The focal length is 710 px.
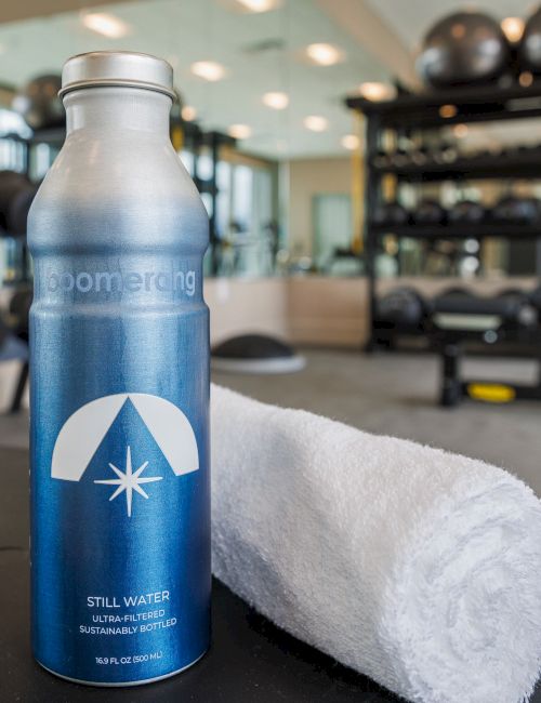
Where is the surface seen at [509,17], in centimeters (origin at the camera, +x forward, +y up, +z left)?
(635, 297, -212)

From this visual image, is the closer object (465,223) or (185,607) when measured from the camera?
(185,607)

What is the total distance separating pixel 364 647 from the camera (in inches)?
12.7

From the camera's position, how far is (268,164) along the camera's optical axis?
581cm

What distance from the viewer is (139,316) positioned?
1.02ft

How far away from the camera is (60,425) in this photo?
0.31 m

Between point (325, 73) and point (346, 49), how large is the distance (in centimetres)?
33

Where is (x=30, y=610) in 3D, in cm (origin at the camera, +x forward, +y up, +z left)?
(38, -14, 13)

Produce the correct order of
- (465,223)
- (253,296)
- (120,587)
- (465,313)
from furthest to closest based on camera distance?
1. (253,296)
2. (465,223)
3. (465,313)
4. (120,587)

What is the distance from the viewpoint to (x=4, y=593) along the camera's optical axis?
44 cm

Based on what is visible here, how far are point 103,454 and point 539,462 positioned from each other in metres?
1.64

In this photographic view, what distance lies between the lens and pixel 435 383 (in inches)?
127

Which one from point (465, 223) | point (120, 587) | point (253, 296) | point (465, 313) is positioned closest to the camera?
point (120, 587)

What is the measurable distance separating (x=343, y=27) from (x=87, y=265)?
6.37m

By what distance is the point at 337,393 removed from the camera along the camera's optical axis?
9.53ft

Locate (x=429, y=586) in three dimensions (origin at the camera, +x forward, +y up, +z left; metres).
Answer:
(0.31, -0.10, -0.07)

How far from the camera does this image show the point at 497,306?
118 inches

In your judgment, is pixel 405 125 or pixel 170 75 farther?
pixel 405 125

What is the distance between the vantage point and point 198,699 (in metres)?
0.32

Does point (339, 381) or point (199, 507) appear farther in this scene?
point (339, 381)

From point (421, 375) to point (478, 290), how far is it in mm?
1532

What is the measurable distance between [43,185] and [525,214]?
371cm

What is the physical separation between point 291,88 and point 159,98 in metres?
6.85
